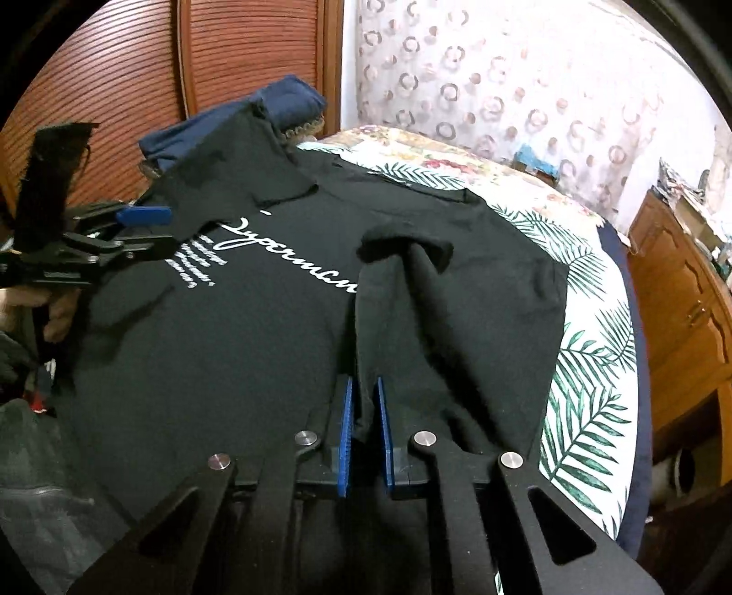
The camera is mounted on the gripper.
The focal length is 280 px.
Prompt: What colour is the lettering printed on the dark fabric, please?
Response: The lettering is white.

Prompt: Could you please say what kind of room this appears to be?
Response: A bedroom

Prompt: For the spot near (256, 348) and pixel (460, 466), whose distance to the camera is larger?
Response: The spot near (256, 348)

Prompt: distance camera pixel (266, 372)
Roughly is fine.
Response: 16 centimeters

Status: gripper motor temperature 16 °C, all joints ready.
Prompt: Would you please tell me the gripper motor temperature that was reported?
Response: 16 °C

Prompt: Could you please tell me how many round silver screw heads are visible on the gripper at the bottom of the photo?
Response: There are four round silver screw heads on it.

